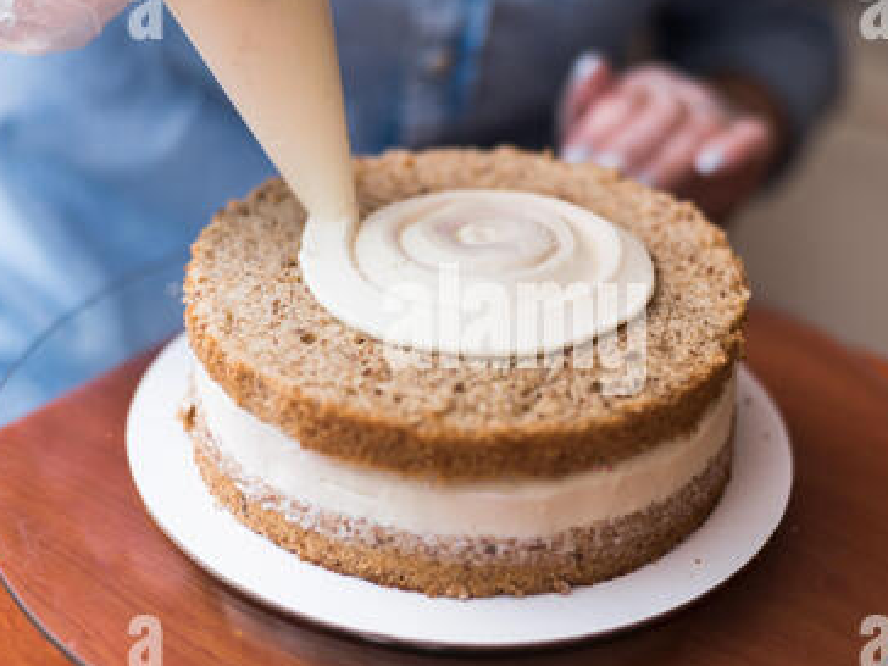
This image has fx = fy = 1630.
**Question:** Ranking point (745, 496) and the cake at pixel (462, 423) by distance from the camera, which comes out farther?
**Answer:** Looks like point (745, 496).

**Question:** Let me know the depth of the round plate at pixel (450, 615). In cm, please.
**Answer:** The camera is 50.7 cm from the round plate at pixel (450, 615).

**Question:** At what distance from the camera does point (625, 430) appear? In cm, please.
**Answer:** 50.5 cm or so.

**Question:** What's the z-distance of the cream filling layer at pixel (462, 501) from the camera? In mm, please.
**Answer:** About 507 mm from the camera.

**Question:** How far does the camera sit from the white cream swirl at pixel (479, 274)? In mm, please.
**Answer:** Estimated at 545 mm.

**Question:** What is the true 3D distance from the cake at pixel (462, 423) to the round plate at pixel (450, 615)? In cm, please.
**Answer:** ~6.2 cm

